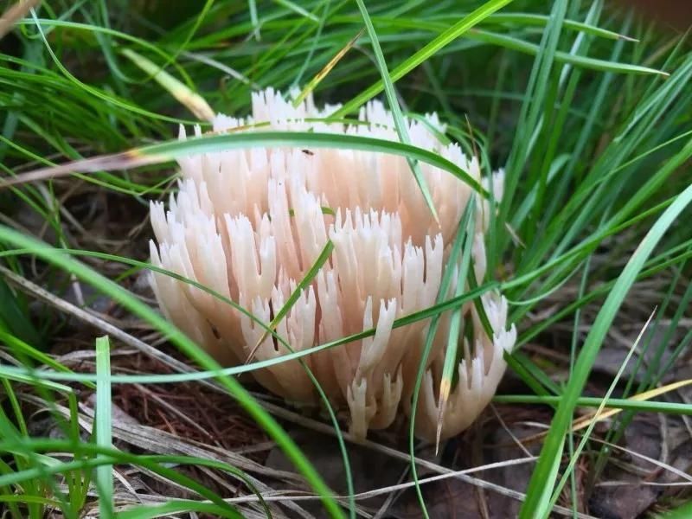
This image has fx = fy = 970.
> How far is the coral mushroom seen at [353, 286] located from the blade of grass over mushroom seen at [456, 315]? Tell me briefly.
About 0.029 m.
> Can I get the width of the yellow dried grass blade seen at [173, 86]? Tell me briefly.
0.005 m wide.
> How far should the jaws open to grab the coral mushroom seen at [353, 286]? Tell me briefly.
0.101 m wide.
> Between the yellow dried grass blade seen at [173, 86] and the coral mushroom seen at [353, 286], which is further from where the shot was taken? Answer in a sentence.
The more distant is the yellow dried grass blade.
> How far back from the lens is the blade of grass over mushroom seen at [456, 315]? Tell me briefly.
Estimated at 0.252 m.
